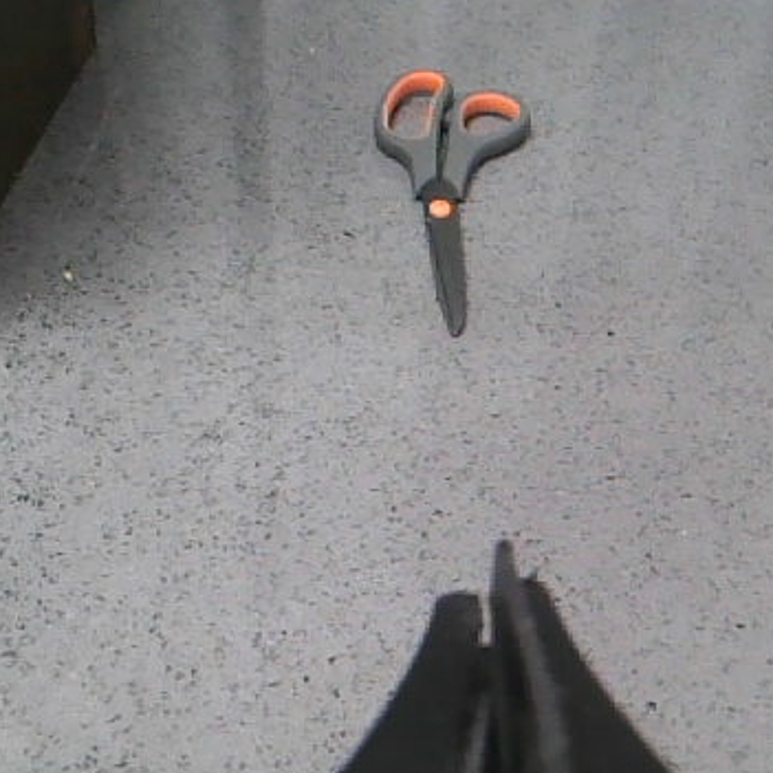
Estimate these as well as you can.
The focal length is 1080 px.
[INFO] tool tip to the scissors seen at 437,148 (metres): 0.435
